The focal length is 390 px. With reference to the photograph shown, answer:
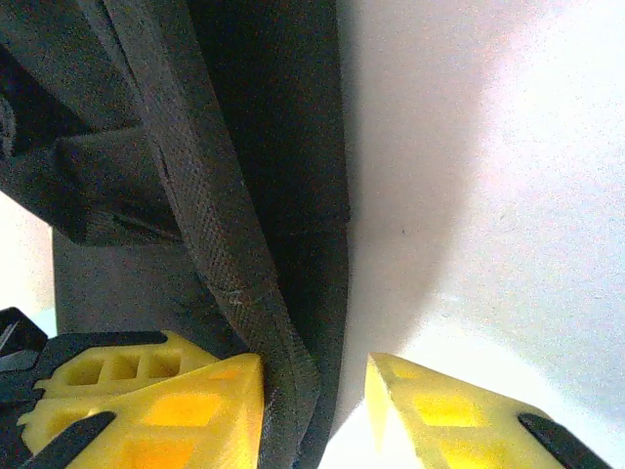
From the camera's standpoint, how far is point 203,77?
7.7cm

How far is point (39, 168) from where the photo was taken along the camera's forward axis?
0.183m

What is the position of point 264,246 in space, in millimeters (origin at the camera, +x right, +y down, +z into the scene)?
(-11, 3, 90)

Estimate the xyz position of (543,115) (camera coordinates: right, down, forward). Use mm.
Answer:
(44, -22, 72)

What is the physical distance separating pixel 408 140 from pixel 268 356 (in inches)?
2.48

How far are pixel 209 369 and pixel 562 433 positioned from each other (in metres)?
0.064

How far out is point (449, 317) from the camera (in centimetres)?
10.0

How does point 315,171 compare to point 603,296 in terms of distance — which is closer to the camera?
point 603,296

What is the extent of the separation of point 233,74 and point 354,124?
1.48 inches

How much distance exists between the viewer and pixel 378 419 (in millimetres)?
80

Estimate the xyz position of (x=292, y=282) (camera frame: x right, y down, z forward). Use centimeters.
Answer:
(-0.6, 1.6, 12.7)

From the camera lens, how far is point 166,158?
79mm

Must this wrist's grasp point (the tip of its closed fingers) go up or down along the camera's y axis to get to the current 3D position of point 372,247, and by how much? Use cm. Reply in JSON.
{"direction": "up", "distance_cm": 3.0}

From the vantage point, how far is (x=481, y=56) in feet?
0.252

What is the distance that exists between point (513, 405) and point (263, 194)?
85 millimetres

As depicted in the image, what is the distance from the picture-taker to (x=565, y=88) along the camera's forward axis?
68 millimetres

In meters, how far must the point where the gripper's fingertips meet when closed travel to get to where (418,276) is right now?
0.037

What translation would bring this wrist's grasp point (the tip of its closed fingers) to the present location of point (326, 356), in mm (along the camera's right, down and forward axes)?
(4, 8, 39)

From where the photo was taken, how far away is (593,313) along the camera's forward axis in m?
0.075

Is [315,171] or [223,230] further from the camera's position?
[315,171]

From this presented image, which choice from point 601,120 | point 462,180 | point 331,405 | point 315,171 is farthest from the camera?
point 331,405

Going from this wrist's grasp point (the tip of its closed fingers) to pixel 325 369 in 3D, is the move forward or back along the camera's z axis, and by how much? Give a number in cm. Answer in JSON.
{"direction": "forward", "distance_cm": 4.1}

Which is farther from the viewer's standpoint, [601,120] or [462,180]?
[462,180]

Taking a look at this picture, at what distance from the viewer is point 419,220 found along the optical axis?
0.099 meters

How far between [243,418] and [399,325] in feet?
0.192

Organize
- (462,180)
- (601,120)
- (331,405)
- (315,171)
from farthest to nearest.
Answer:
(331,405) > (315,171) > (462,180) > (601,120)
